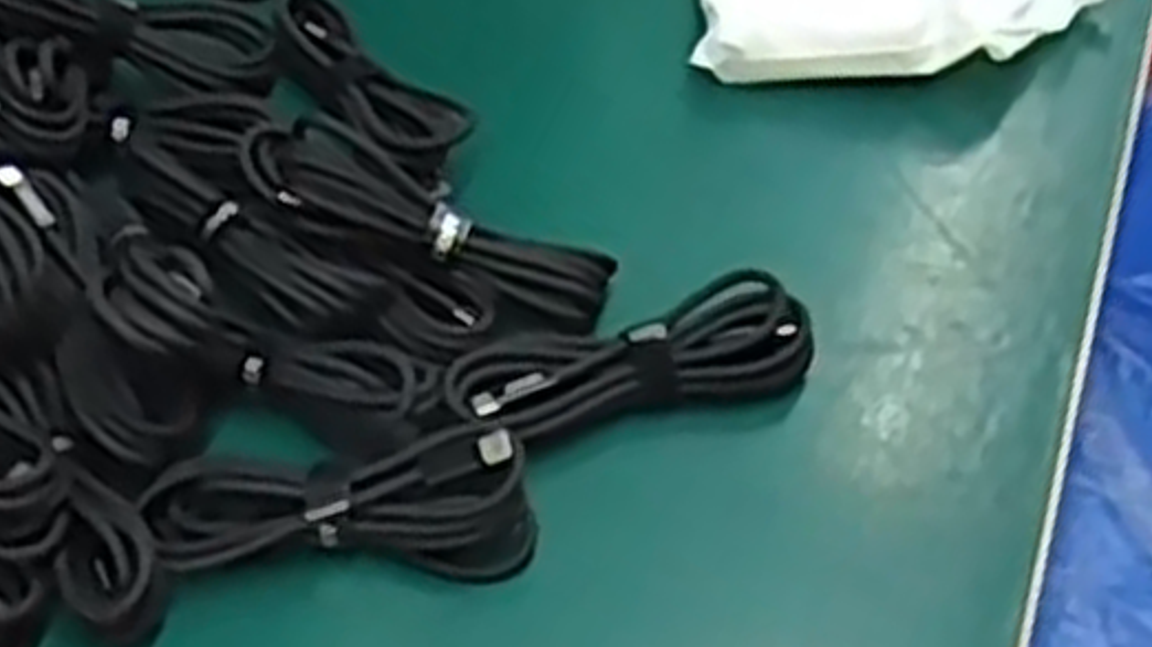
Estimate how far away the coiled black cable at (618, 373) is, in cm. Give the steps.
Endpoints: (468, 425), (807, 313)
Actual span ≈ 10.9 cm
Span in pixels = √((807 − 468)² + (425 − 313)²) = 357 px
Focal length ≈ 1690 px
Depth = focal length × actual span / span in pixels = 1690 × 10.9 / 357 = 51.6 cm
